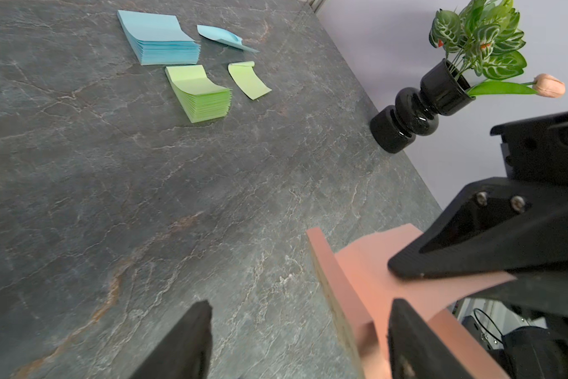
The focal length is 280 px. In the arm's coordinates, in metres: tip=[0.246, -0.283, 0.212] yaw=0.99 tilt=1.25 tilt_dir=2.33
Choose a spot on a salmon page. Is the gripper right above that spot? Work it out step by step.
Salmon page: pixel (455, 283)
Where the gripper would land: (153, 371)
Gap right in the picture: about 0.047 m
Gap up in the picture: about 0.010 m
Picture right, in the arm's axes = (cos(yaw), sin(yaw)) = (cos(0.99), sin(0.99)) = (0.549, 0.836)
Picture up, in the arm's axes = (-sin(yaw), cos(yaw)) = (-0.836, 0.549)
Move = gap right * picture right + gap up * picture up = 0.047 * (0.549, 0.836) + 0.010 * (-0.836, 0.549) = (0.017, 0.045) m
New position = tip + move = (0.246, -0.283) + (0.017, 0.045) = (0.263, -0.238) m
Distance to move = sqrt(0.017^2 + 0.045^2) = 0.048 m
Lined up (within 0.02 m)? 0.048 >= 0.02, so no
